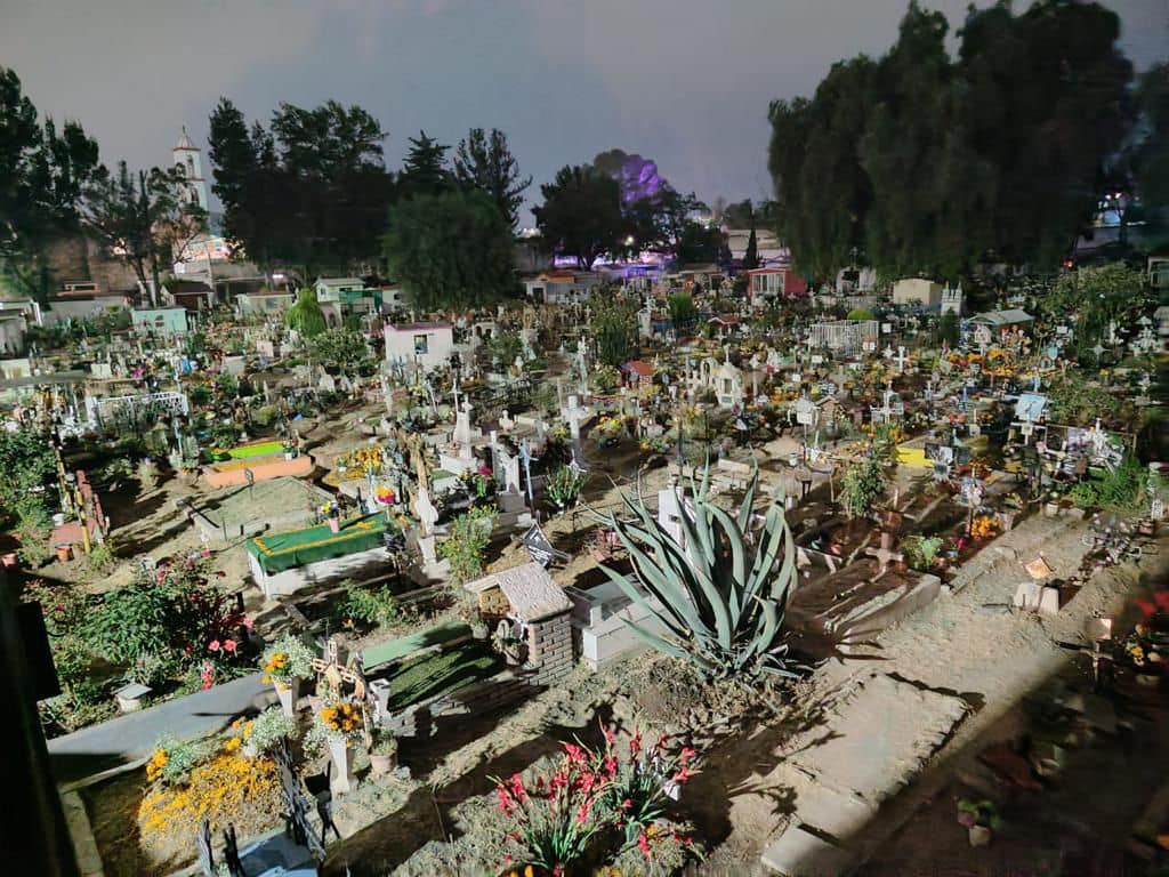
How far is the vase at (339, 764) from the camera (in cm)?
420.3
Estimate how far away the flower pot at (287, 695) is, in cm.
502.7
